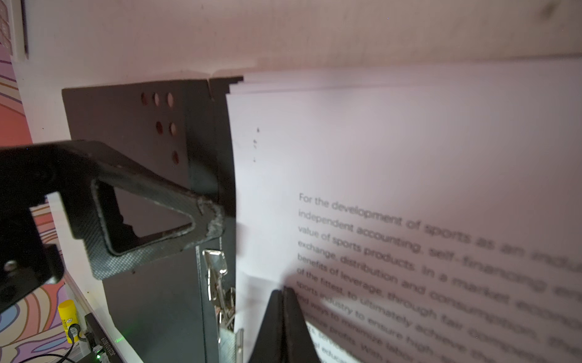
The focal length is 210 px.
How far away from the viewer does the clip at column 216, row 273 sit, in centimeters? 13 cm
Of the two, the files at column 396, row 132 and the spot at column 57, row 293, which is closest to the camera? the files at column 396, row 132
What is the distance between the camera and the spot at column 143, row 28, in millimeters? 116 mm
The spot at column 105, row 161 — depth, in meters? 0.09 m
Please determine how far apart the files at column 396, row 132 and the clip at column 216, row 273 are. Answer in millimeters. 122 mm
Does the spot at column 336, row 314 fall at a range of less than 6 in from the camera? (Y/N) Y
